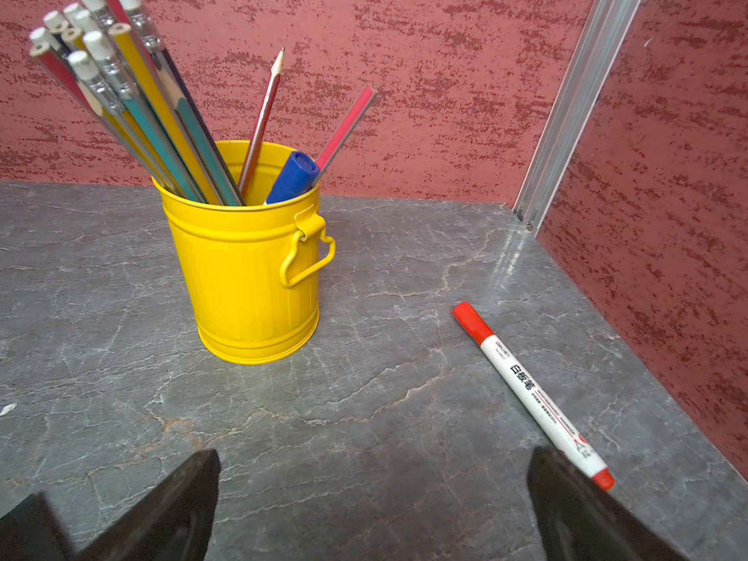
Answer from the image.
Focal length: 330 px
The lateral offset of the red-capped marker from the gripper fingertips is 10.8 centimeters right.
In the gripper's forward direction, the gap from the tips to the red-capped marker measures 10.8 centimeters.
